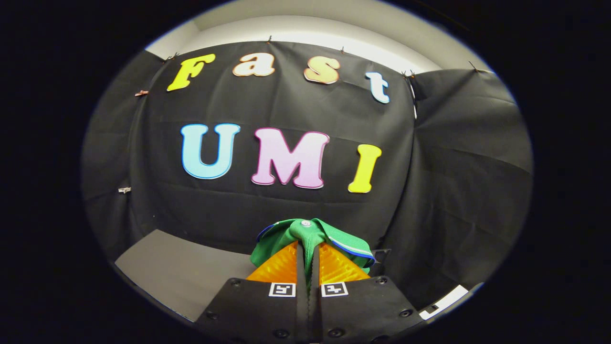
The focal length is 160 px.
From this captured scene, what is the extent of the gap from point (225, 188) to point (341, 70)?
96.6 cm

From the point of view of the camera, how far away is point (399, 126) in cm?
80.6

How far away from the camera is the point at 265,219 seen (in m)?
0.76

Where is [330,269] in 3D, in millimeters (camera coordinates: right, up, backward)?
(14, -68, -85)

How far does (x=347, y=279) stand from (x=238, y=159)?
716mm

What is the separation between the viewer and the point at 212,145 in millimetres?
625

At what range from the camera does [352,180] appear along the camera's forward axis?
801 millimetres

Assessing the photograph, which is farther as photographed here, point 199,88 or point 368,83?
point 368,83

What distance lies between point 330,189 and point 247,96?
67.8 cm

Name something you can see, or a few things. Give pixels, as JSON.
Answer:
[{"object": "grey tabletop", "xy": [181, 272]}, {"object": "green garment", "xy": [305, 234]}]

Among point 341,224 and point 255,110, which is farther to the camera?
point 341,224

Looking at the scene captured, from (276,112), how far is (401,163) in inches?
31.00

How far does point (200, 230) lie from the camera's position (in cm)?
69.4

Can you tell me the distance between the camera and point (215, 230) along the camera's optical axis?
0.71 m

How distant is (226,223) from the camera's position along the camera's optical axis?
718mm

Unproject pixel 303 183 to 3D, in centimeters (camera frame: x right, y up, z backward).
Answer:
(-2.5, -2.6, -75.8)

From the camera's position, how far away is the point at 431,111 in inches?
27.49

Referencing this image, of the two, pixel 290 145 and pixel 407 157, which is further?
pixel 407 157
